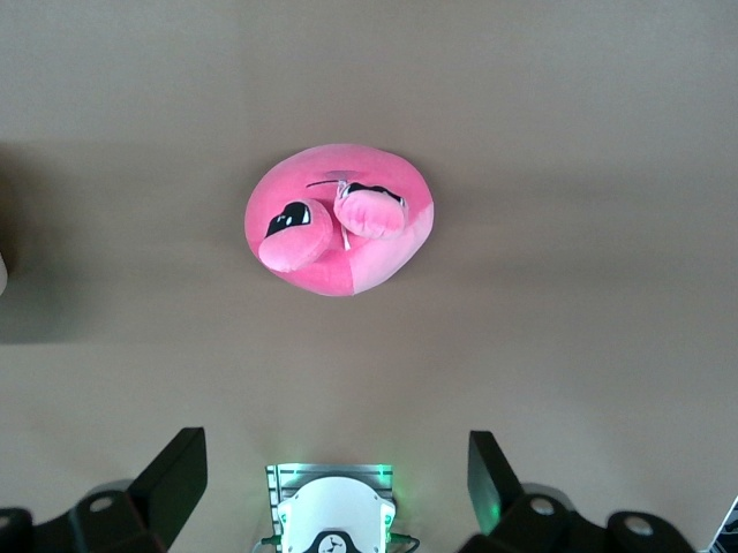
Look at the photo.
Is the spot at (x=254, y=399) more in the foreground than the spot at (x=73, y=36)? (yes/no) no
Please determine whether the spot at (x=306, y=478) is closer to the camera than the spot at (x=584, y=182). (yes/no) no
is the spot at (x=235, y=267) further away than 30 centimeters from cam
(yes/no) yes
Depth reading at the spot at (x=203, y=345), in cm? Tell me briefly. The z-distance from the camera to the spot at (x=203, y=345) is 59.6 centimeters.
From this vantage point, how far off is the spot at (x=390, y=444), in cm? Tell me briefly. The distance between the lens and the spot at (x=390, y=444) is 67.5 centimeters.
